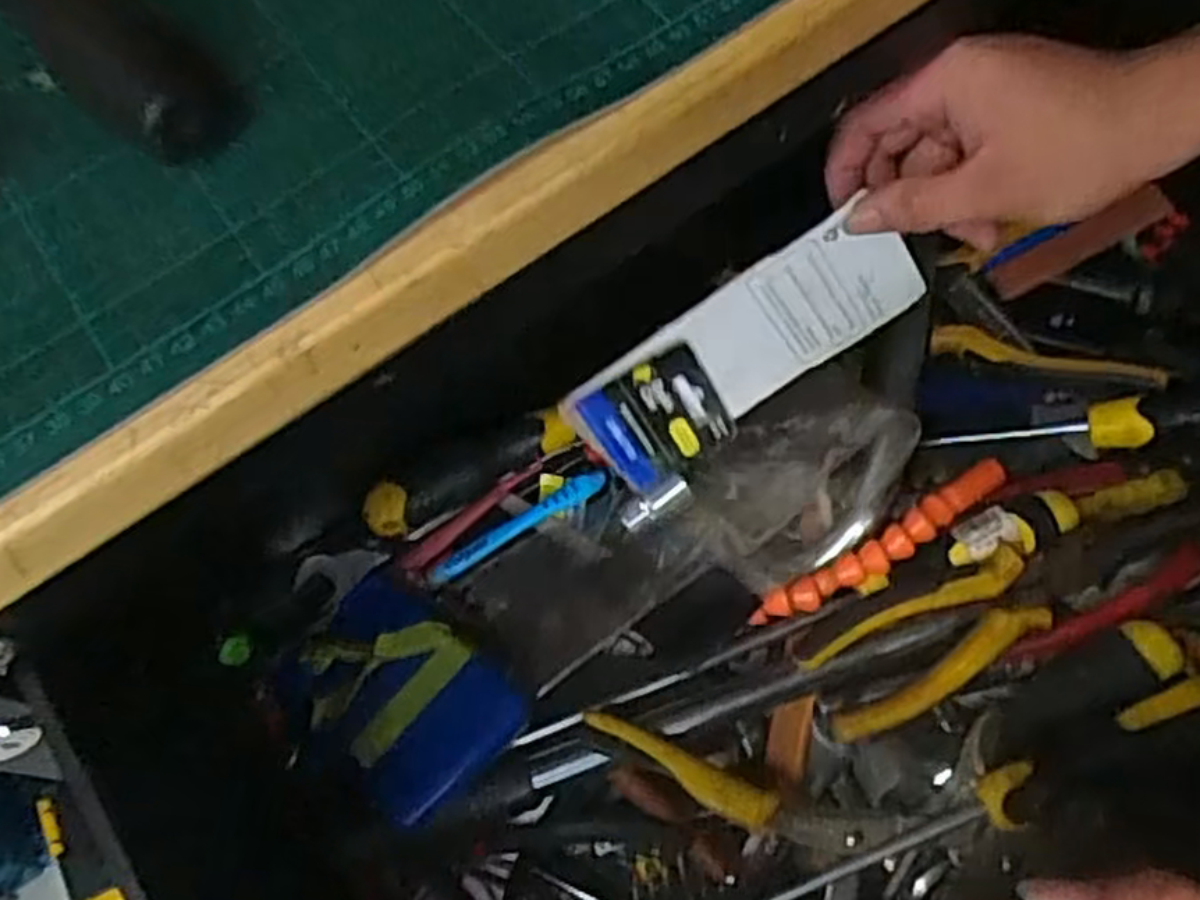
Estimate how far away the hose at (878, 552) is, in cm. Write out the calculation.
Opposite edges: (752, 624), (1003, 467)
Real size across the view ≈ 14.0 cm
Size in pixels = sqrt((1003 - 752)^2 + (624 - 467)^2) = 296 px
Focal length ≈ 1020 px
Distance from the camera = focal length * real size / size in pixels = 1020 * 14.0 / 296 = 48.2 cm
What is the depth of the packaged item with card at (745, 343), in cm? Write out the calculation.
Opposite edges: (595, 449), (899, 235)
Real size across the view ≈ 17.2 cm
Size in pixels = sqrt((899 - 595)^2 + (449 - 235)^2) = 372 px
Distance from the camera = focal length * real size / size in pixels = 1020 * 17.2 / 372 = 47.2 cm
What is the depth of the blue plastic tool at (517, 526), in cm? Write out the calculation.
Opposite edges: (427, 575), (608, 475)
Real size across the view ≈ 11.1 cm
Size in pixels = sqrt((608 - 427)^2 + (575 - 475)^2) = 207 px
Distance from the camera = focal length * real size / size in pixels = 1020 * 11.1 / 207 = 54.7 cm
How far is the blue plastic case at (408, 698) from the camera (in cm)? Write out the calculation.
Opposite edges: (326, 623), (486, 769)
Real size across the view ≈ 10.3 cm
Size in pixels = sqrt((486 - 326)^2 + (769 - 623)^2) = 217 px
Distance from the camera = focal length * real size / size in pixels = 1020 * 10.3 / 217 = 48.4 cm
